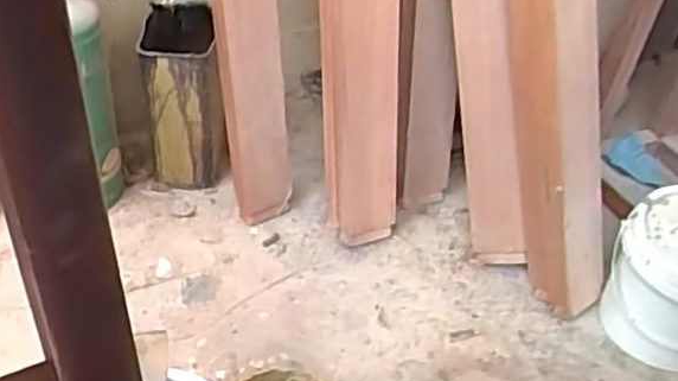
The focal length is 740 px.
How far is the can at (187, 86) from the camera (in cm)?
120.3
